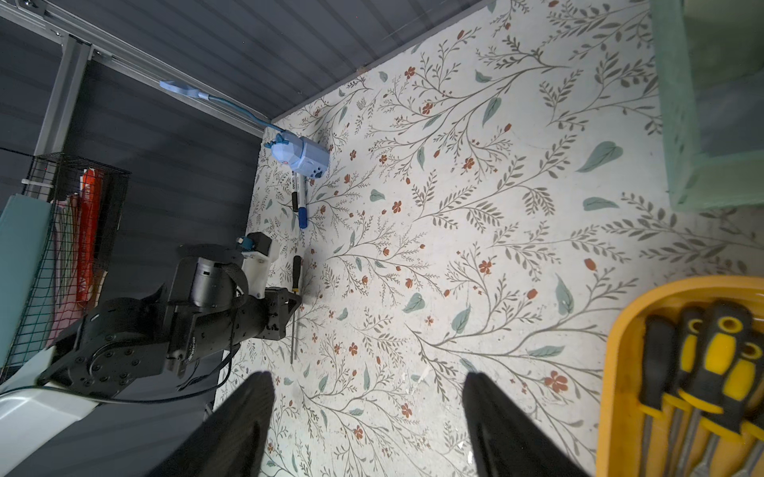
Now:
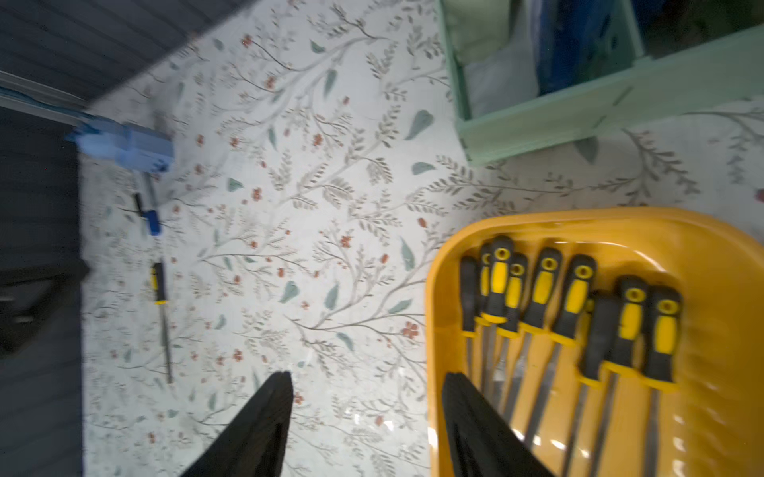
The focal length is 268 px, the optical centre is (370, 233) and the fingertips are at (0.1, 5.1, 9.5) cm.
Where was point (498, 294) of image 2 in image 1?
[714, 374]
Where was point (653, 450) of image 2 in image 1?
out of view
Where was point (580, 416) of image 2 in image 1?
out of view
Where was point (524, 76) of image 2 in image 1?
out of view
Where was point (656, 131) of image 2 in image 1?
out of view
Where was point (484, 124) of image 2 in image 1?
[733, 163]
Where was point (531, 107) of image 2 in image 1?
out of view
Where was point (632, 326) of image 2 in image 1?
out of view
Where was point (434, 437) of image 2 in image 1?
out of view
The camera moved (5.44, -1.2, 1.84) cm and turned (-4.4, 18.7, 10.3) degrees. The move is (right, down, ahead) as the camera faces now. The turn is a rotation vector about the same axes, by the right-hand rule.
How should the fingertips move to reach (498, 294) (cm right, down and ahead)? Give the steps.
Same point in image 1: (714, 374)
Lens distortion: small
Corrected for the turn = (714, 374) rotated by (4.4, -18.7, -10.3) degrees = (553, 277)
Disparity in x = 553 - 498 = 55 px
Pixels from centre = 553 - 370 = 183 px
Depth = (focal length · move right - pixels from centre · move ahead) / disparity = (268 · 5.44 - 183 · 1.84) / 55 = (1457.92 - 336.72) / 55 = 1121.2 / 55 = 20.4 cm
Right of the camera ≈ 9.8 cm
Down from the camera ≈ 4.3 cm
From the fingertips = (right, down, depth) - fingertips = (9.8, 4.3, 20.4) - (0.1, 5.1, 9.5) = (9.7, -0.8, 10.9) cm
Would closing now pinch that exact spot? no
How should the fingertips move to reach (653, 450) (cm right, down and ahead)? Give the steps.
Same point in image 1: out of view, so can't triangulate
Estimated depth ≈ 17.9 cm
Right of the camera ≈ 19.0 cm
Down from the camera ≈ 13.5 cm
From the fingertips = (right, down, depth) - fingertips = (19.0, 13.5, 17.9) - (0.1, 5.1, 9.5) = (18.9, 8.4, 8.4) cm
Would closing now pinch that exact spot? no
